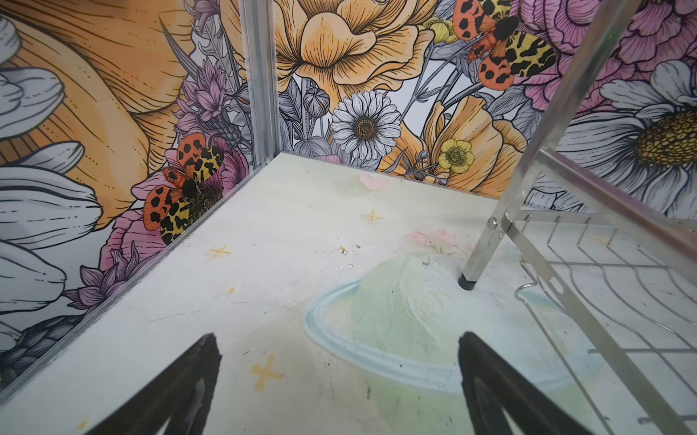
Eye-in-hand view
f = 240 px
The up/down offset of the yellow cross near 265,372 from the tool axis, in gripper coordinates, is 3.9 inches down.
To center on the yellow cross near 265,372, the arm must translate left.
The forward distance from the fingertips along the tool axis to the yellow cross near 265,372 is 2.1 inches.
